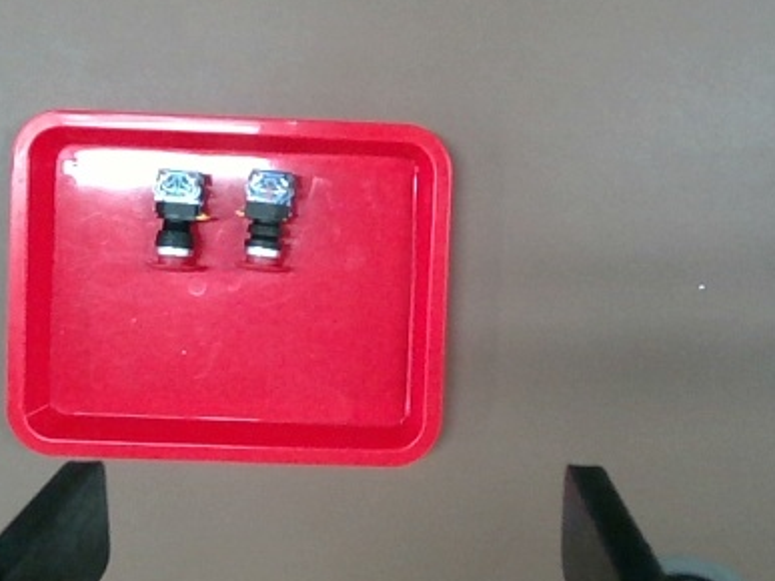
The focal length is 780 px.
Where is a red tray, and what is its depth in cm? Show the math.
Location: (221, 359)
Edges: (10, 282), (445, 295)
Size in pixels = √((445 − 10)² + (295 − 282)²) = 435 px
Actual size ≈ 33.0 cm
Depth = focal length × actual size / size in pixels = 780 × 33.0 / 435 = 59.2 cm
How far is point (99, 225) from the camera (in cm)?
61.1
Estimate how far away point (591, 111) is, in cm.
62.8
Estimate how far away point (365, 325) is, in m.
0.62
